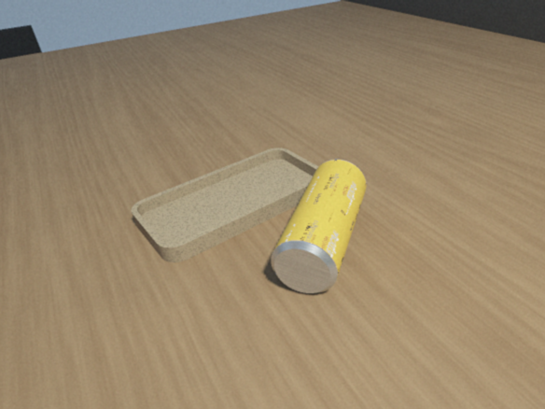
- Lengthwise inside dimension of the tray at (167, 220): 18.2 cm
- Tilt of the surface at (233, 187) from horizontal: 0°
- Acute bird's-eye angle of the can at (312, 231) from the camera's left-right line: 70°
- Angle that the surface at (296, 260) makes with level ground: 90°
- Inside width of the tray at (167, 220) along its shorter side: 8.5 cm
